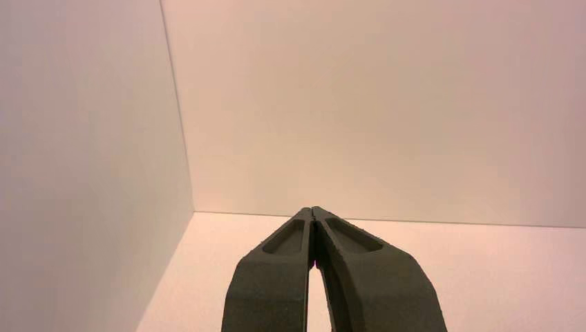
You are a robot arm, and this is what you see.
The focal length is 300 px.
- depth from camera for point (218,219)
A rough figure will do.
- About 70 centimetres
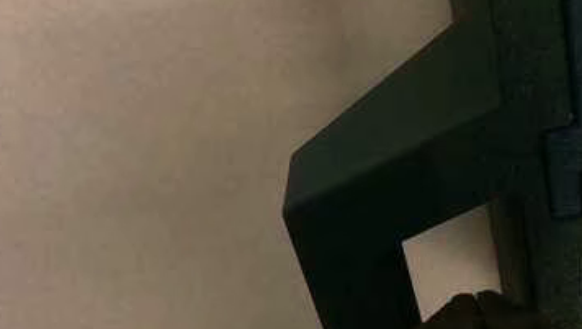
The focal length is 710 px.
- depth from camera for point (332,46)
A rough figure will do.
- About 20 centimetres
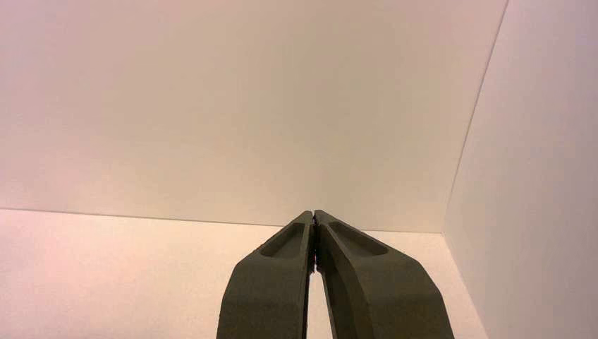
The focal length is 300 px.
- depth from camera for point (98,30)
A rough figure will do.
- About 46 centimetres
